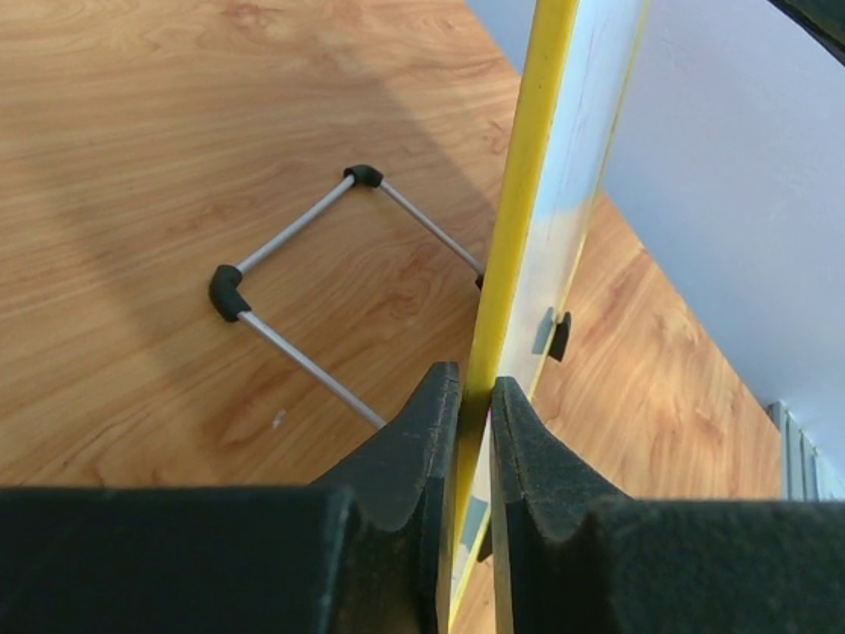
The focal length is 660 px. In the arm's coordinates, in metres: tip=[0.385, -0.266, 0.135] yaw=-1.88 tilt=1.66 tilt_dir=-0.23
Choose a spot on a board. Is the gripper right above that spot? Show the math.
Board: pixel (530, 244)
Spot straight below the gripper: (474, 384)
Offset right in the picture ≈ -0.018 m, ignoring height (the point only appears right of the landing spot because of the viewpoint)
Offset up in the picture ≈ 0.003 m
Picture right, in the arm's axes = (cos(yaw), sin(yaw)) = (cos(-1.88), sin(-1.88)) = (-0.304, -0.953)
Picture up, in the arm's axes = (-sin(yaw), cos(yaw)) = (0.953, -0.304)
Move = offset right · picture right + offset up · picture up = -0.018 · (-0.304, -0.953) + 0.003 · (0.953, -0.304) = (0.008, 0.016) m
Target = tip + move = (0.385, -0.266) + (0.008, 0.016) = (0.393, -0.250) m
Length of the move = √(0.008² + 0.016²) = 0.018 m
Lined up (within 0.02 m)? 0.018 < 0.02, so yes
